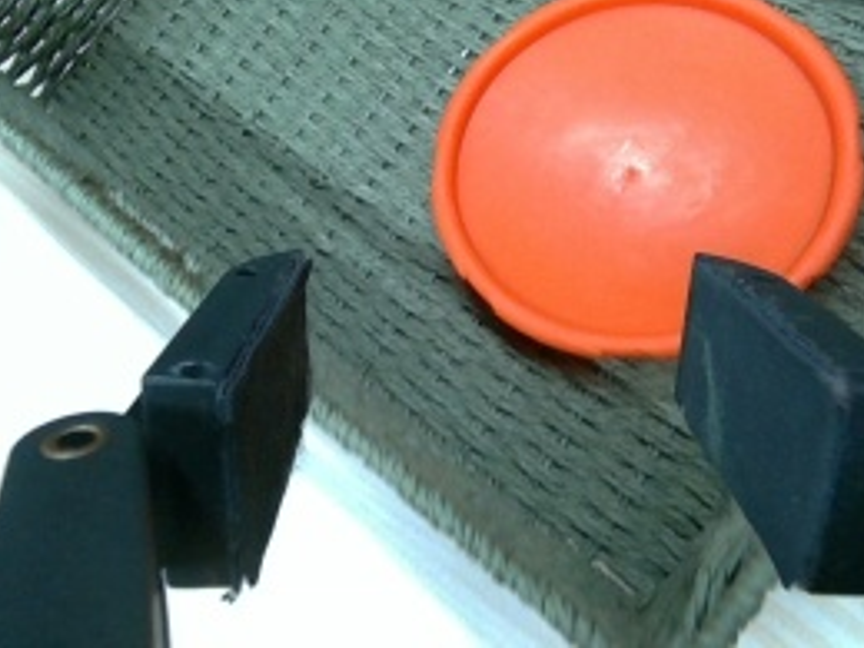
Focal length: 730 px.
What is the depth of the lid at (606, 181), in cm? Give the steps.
True size ~ 15.0 cm
Edge pixels: (452, 261), (836, 64)
Size in the image = sqrt((836 - 452)**2 + (261 - 64)**2) = 432 px
Depth = focal length * true size / size in the image = 730 * 15.0 / 432 = 25.3 cm
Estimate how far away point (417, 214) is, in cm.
30.4
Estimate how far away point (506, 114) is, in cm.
28.5
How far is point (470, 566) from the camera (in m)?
0.259
